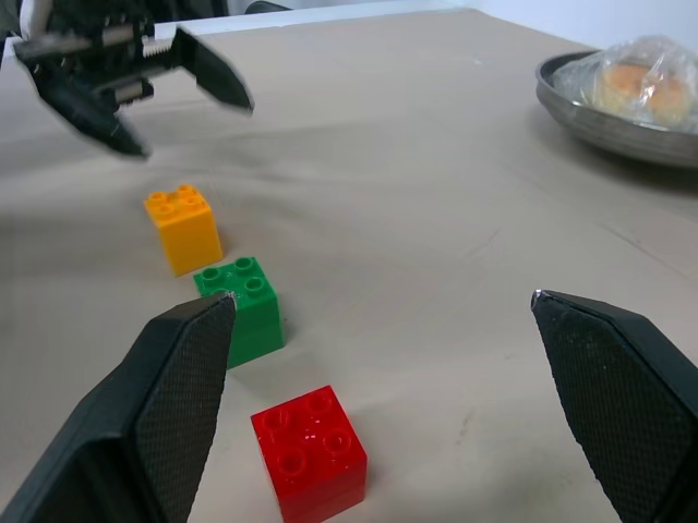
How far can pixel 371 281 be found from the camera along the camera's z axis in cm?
24.3

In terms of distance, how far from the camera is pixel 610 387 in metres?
0.07

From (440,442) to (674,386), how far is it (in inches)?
4.86

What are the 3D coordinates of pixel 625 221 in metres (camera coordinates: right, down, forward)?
(0.193, -0.027, 0.291)

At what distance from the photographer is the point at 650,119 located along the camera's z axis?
1.083ft

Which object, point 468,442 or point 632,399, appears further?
point 468,442

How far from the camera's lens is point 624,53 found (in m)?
0.36

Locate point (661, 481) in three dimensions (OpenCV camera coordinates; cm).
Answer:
(4.6, 3.2, 6.2)

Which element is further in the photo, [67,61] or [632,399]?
[67,61]

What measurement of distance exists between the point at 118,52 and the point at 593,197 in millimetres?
336

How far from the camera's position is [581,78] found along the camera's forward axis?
0.39 m

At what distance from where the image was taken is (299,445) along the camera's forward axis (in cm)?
13.9

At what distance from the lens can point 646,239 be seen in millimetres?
277

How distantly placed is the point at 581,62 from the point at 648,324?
0.41 metres

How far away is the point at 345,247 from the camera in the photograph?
266mm

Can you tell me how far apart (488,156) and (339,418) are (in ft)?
0.93

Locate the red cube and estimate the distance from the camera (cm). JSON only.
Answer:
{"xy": [311, 450], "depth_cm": 13.7}

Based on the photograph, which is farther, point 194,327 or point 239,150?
point 239,150

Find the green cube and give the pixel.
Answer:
(241, 307)
